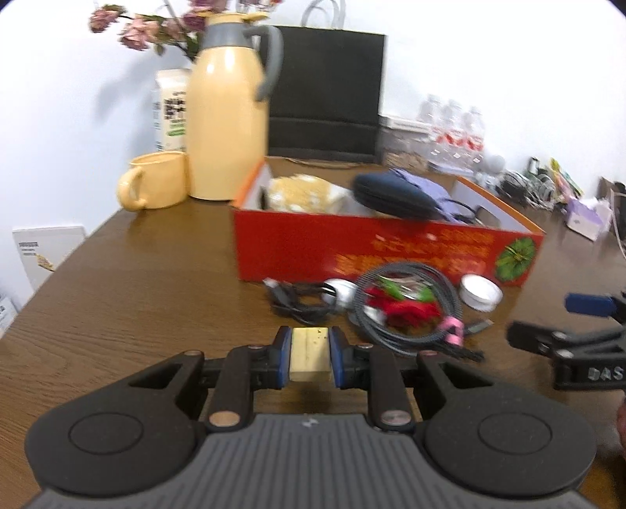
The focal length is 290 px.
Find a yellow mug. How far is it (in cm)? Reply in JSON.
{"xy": [156, 192], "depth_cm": 39.8}
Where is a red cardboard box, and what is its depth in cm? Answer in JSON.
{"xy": [352, 250], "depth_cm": 24.6}
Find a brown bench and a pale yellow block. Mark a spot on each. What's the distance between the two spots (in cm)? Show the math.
Brown bench: at (137, 282), depth: about 25.0 cm
Pale yellow block: at (309, 354), depth: about 12.5 cm
Offset across the image: about 17.1 cm
Depth offset = 25.0 - 12.5 = 12.5 cm
Distance = sqrt(offset across the image^2 + depth offset^2) = sqrt(17.1^2 + 12.5^2) = 21.2 cm
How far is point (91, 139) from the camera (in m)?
0.58
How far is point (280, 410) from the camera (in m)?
0.15
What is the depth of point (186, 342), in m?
0.19
